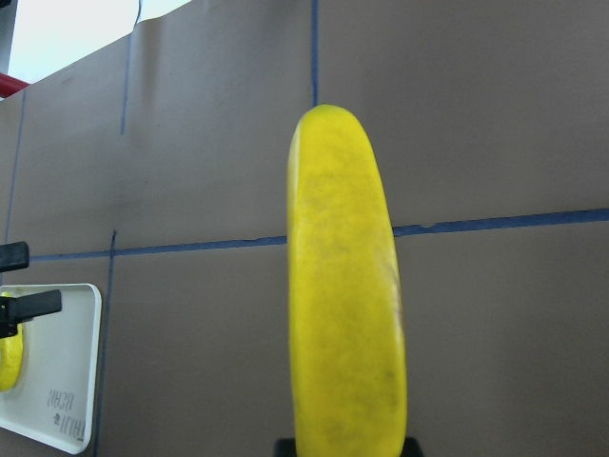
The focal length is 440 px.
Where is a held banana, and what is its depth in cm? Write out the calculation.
Location: (348, 304)
Endpoints: (289, 284), (399, 278)
Size in the image = √((399 - 289)² + (284 - 278)²) = 110 px
Actual size ≈ 3.1 cm
Depth = focal length × actual size / size in the image = 440 × 3.1 / 110 = 12.4 cm
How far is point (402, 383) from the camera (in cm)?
11.5
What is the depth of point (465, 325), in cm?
40.4
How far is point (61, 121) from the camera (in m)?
0.90
